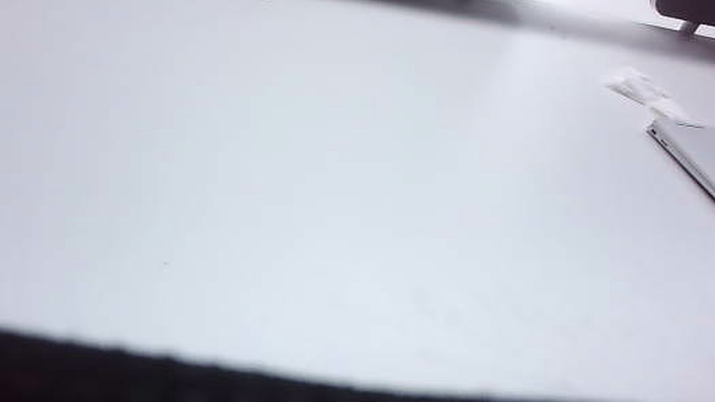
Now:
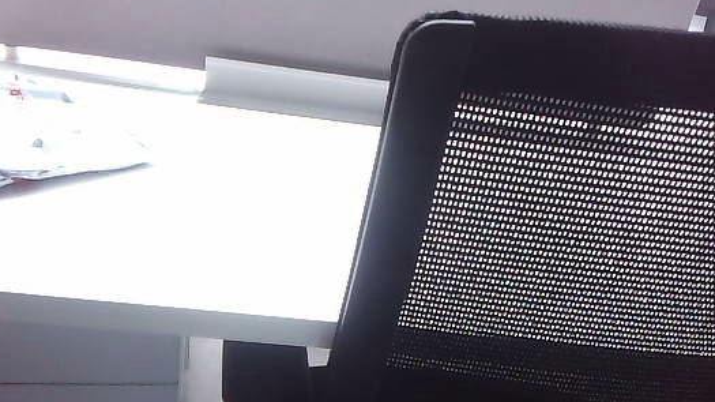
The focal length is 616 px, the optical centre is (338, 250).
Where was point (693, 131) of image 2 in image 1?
out of view
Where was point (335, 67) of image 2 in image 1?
out of view
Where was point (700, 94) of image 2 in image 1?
out of view
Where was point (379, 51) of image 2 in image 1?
out of view
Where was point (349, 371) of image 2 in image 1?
out of view
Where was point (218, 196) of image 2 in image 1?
out of view
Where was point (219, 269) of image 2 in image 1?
out of view
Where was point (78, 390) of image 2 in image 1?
out of view
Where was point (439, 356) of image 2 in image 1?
out of view
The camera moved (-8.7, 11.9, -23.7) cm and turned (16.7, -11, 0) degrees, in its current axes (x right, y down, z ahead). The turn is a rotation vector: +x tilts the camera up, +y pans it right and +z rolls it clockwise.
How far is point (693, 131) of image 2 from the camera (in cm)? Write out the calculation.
Same point in image 1: out of view, so can't triangulate
Estimated depth: about 31.8 cm
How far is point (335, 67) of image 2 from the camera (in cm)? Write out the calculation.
Same point in image 1: out of view, so can't triangulate
Estimated depth: about 111.3 cm
